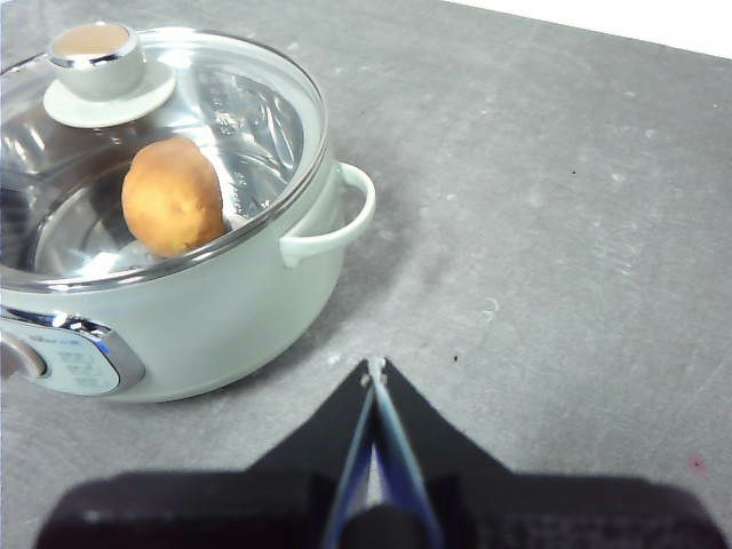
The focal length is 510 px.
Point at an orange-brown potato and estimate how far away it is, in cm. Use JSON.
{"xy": [173, 198], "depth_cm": 32.5}
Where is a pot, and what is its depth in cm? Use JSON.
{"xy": [219, 310], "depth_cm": 27.7}
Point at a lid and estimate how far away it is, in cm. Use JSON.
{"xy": [173, 127], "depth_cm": 38.7}
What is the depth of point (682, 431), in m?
0.329
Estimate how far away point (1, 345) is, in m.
0.260
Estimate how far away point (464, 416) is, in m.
0.338
